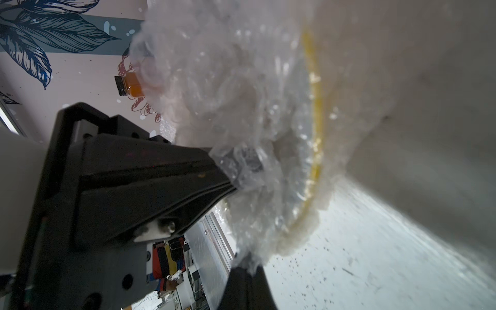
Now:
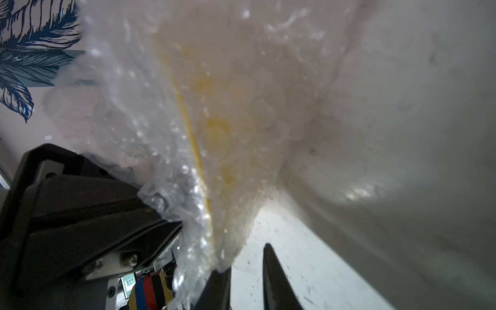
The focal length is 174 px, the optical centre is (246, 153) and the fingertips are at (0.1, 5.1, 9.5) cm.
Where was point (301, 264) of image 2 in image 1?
[345, 237]
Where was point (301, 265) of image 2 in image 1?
[345, 238]
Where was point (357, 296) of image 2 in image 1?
[415, 268]
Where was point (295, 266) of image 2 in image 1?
[336, 238]
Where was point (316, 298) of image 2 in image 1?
[358, 269]
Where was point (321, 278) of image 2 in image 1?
[369, 250]
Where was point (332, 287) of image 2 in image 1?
[382, 258]
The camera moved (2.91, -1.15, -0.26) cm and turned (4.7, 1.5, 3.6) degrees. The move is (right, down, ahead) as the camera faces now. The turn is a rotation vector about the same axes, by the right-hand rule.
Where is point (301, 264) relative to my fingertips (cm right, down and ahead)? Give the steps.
Match in image 1: (345, 237)
Lens distortion: small
With the camera's turn undone = (345, 237) rotated by (-4.7, -1.5, -3.6) degrees = (349, 247)
Disparity in x = 349 - 301 = 48 px
Pixels from centre = 349 - 246 = 103 px
Depth = (focal length * move right - pixels from centre * move ahead) / disparity = (174 * 2.91 - 103 * (-0.26)) / 48 = (506.34 - (-26.78)) / 48 = 533.12 / 48 = 11.1 cm
Right of the camera ~ 3.5 cm
Down from the camera ~ 6.6 cm
From the fingertips = (right, down, depth) - fingertips = (3.5, 6.6, 11.1) - (0.1, 5.1, 9.5) = (3.4, 1.5, 1.6) cm
If I closed now, would that point be between the fingertips? no
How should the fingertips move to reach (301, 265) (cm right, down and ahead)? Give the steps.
Match in image 1: (345, 238)
Lens distortion: small
With the camera's turn undone = (345, 238) rotated by (-4.7, -1.5, -3.6) degrees = (349, 248)
Disparity in x = 349 - 301 = 48 px
Pixels from centre = 349 - 246 = 103 px
Depth = (focal length * move right - pixels from centre * move ahead) / disparity = (174 * 2.91 - 103 * (-0.26)) / 48 = (506.34 - (-26.78)) / 48 = 533.12 / 48 = 11.1 cm
Right of the camera ~ 3.5 cm
Down from the camera ~ 6.7 cm
From the fingertips = (right, down, depth) - fingertips = (3.5, 6.7, 11.1) - (0.1, 5.1, 9.5) = (3.4, 1.6, 1.6) cm
If I closed now, would that point be between the fingertips? no
